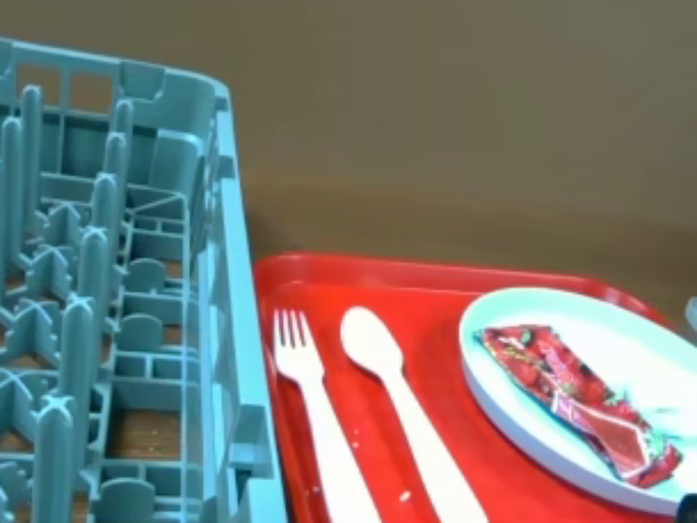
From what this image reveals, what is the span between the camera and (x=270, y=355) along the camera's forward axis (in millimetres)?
391

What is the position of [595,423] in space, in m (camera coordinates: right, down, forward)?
(0.131, 0.086, 0.398)

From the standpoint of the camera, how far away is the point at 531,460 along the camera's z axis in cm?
37.9

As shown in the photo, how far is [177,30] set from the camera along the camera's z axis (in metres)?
0.544

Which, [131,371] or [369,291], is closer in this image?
[131,371]

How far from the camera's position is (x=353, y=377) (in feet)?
1.306

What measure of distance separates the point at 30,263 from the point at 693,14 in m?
0.547

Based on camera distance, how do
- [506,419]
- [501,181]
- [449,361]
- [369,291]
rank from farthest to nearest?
[501,181], [369,291], [449,361], [506,419]

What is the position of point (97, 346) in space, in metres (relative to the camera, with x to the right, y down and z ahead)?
(-0.089, 0.030, 0.256)

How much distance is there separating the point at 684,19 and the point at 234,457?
1.860 feet

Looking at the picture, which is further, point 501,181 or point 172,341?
point 501,181

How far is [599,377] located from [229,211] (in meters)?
0.265

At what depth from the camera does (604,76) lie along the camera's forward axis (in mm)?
634

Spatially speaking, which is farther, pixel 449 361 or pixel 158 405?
pixel 449 361

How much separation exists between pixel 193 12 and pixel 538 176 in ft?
1.086

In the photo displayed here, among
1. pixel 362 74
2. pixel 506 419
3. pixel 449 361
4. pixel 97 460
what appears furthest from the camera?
pixel 362 74

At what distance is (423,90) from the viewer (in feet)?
1.992

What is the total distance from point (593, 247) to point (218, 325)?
0.422 m

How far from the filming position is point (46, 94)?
0.468 meters

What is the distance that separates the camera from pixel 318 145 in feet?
2.015

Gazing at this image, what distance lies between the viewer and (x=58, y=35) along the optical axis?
0.528m

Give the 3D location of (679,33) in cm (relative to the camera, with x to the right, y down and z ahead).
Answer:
(27.4, -18.9, 62.7)
